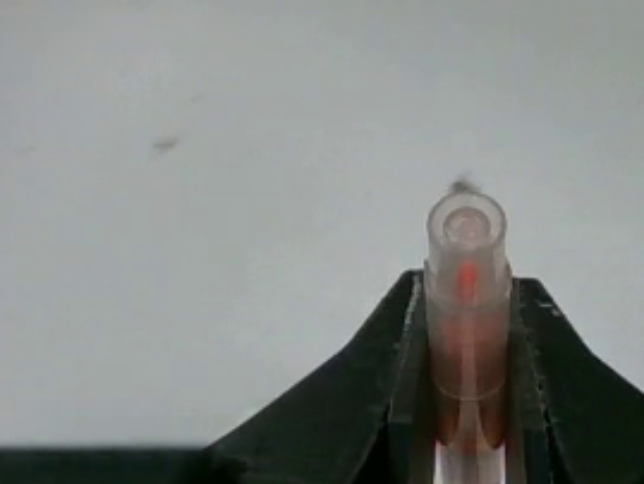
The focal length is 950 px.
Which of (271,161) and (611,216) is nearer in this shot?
(611,216)

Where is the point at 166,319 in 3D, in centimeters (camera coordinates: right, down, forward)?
(-8.3, 4.1, 53.6)

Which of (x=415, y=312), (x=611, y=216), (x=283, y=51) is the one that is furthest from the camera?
(x=283, y=51)

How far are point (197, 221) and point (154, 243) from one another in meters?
0.03

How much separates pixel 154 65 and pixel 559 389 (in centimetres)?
57.2

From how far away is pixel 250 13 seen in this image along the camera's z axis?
0.62 metres

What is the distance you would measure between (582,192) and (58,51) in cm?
38.7

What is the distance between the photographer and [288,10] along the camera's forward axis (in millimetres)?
614

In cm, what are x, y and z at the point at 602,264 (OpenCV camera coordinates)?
(13.8, 1.2, 45.4)

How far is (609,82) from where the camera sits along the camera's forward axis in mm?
499

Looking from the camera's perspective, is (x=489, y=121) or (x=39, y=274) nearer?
(x=489, y=121)

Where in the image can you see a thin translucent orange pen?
(463, 245)

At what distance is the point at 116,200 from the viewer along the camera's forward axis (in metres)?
0.59

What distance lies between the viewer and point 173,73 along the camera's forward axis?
0.62 metres

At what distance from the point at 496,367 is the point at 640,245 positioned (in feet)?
1.14

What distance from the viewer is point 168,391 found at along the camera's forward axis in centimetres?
51.4

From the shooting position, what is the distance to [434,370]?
0.427 ft

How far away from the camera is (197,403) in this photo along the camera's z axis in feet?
1.66
